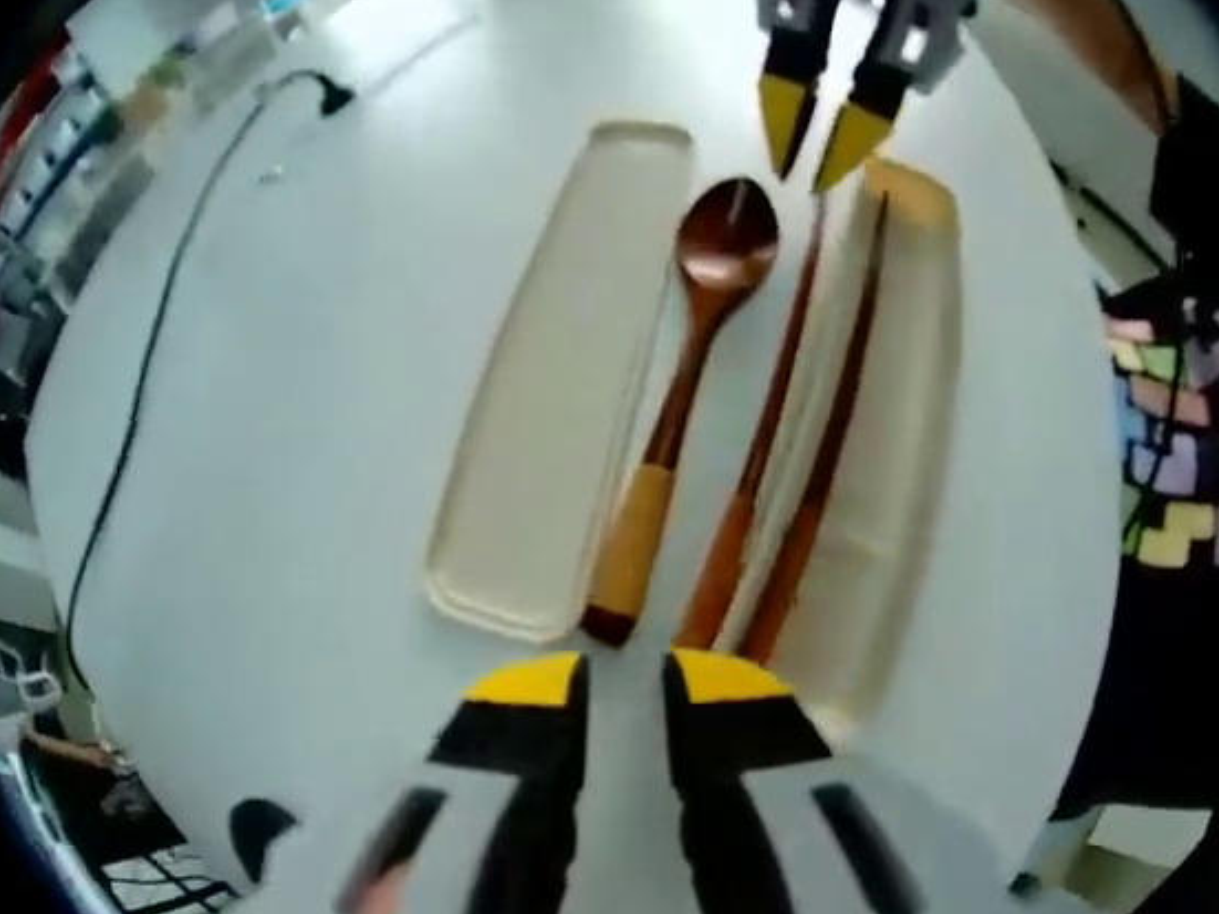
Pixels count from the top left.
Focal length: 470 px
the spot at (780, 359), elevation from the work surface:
0.000 meters
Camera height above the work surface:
0.142 meters
